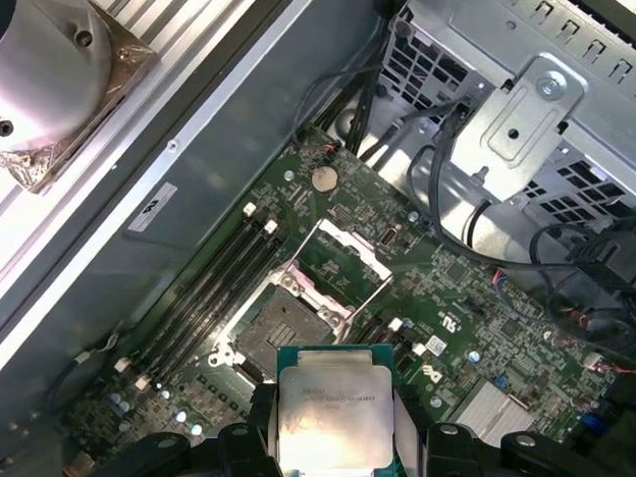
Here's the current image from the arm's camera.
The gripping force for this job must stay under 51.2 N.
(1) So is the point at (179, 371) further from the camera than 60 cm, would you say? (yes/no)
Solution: No
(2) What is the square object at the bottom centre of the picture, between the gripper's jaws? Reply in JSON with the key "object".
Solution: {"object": "computer processor (CPU)"}
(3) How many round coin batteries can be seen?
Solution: There is one round coin battery in view.
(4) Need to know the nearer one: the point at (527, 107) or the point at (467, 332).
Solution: point at (527, 107)
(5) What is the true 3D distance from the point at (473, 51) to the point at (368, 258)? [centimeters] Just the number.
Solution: 13.9
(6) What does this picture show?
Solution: A gripper works above an open metal computer case with a green circuit board, memory slots, an open socket and bundles of dark cables inside.
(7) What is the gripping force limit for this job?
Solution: The gripping force limit is 51.2 N.
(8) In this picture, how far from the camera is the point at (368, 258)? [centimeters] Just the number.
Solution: 26.3
